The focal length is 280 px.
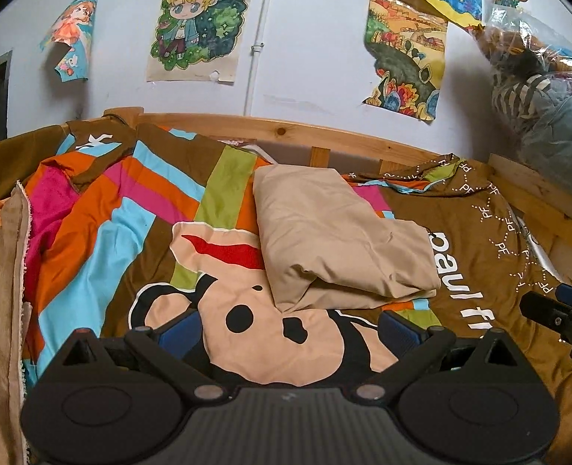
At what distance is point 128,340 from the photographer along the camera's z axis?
0.079 meters

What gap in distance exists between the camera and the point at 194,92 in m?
0.660

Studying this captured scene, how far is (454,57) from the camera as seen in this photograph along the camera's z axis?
1.999ft

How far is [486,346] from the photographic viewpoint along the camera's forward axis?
2.59 inches

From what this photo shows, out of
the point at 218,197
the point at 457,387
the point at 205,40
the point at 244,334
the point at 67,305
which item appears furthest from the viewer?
the point at 205,40

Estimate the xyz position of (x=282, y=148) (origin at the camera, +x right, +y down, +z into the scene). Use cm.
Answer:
(-0.9, -21.5, 68.8)

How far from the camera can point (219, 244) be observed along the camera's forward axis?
44.7 centimetres

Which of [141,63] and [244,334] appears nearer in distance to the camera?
[244,334]

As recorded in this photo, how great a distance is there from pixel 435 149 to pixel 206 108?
0.686 meters

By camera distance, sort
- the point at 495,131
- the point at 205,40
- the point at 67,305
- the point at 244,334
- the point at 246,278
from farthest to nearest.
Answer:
the point at 495,131, the point at 205,40, the point at 246,278, the point at 244,334, the point at 67,305

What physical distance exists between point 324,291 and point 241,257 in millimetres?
144

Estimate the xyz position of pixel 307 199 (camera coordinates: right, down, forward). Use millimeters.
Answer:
(34, -53, 444)

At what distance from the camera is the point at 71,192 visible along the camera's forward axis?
0.338 metres

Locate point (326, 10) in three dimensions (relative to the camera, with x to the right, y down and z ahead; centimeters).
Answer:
(10.7, -60.9, 57.1)

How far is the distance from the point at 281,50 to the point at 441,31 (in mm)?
501

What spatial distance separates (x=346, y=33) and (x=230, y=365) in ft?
2.605

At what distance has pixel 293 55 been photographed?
0.633 metres

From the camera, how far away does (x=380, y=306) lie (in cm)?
38.2

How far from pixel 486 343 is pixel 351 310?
315 millimetres

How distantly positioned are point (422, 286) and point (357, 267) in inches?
5.02

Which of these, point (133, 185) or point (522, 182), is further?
point (522, 182)

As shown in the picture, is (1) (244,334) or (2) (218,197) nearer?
(1) (244,334)

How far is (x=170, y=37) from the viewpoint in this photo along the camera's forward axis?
1.901ft
